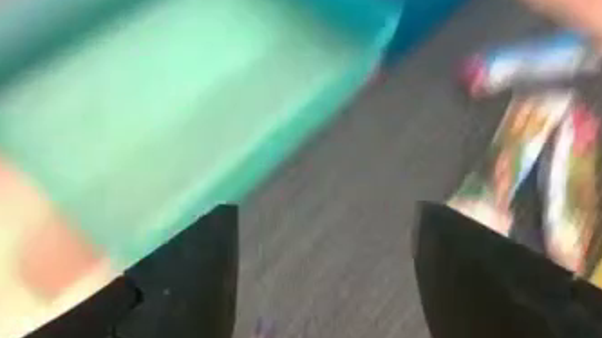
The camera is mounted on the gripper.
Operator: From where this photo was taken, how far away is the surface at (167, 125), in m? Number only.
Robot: 0.385
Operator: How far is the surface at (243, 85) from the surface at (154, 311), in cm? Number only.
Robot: 36.2
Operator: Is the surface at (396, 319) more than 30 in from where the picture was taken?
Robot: No
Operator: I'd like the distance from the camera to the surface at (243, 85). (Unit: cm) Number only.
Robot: 41.8
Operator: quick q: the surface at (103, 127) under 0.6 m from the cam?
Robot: Yes
